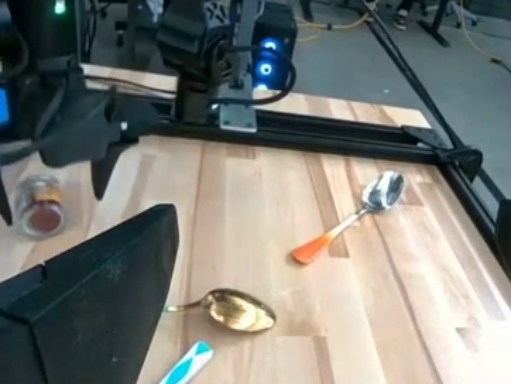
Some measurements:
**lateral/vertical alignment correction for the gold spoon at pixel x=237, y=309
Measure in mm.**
69 mm to the left and 210 mm down should do it.

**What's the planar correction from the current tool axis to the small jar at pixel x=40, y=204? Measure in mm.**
To line the gripper up with the small jar at pixel x=40, y=204 in its own frame, it should move 257 mm to the left and 139 mm down.

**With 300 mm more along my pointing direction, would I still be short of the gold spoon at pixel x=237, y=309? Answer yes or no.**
No.

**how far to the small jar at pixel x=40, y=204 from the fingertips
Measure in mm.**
That's about 407 mm.

